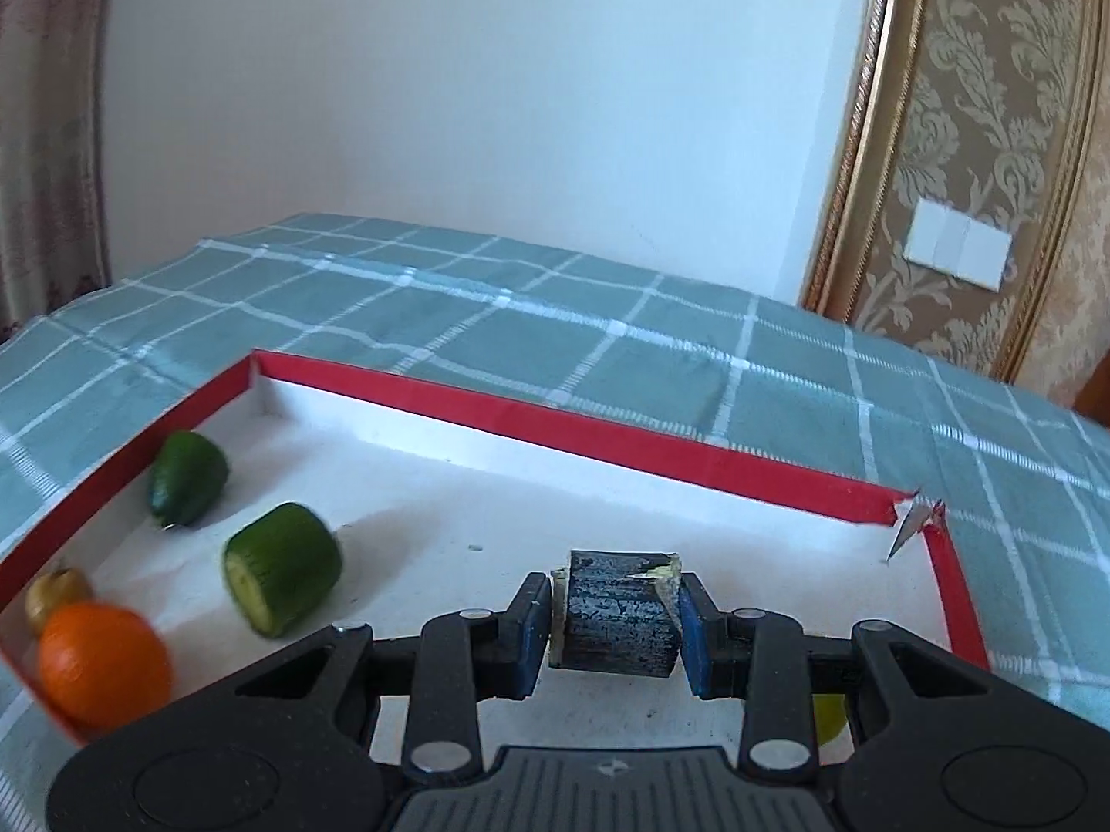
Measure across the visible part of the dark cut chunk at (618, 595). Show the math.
Physical size ~ 2.9 cm
Edges: (613, 673), (622, 552)
Size in pixels = sqrt((622 - 613)**2 + (673 - 552)**2) = 121 px
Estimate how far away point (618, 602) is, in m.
0.126
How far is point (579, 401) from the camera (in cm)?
31.7
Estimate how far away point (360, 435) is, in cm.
24.6
